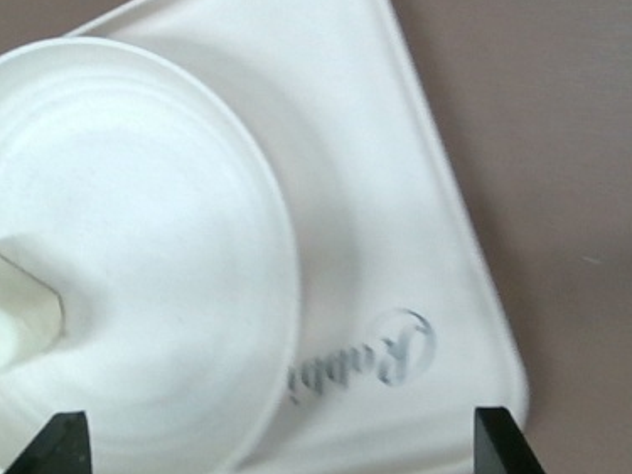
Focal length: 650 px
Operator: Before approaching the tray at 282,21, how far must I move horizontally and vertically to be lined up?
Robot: Left: 1 cm and up: 11 cm
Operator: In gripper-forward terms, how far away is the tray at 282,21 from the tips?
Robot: 11 cm
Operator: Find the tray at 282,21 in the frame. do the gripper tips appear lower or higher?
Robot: Lower
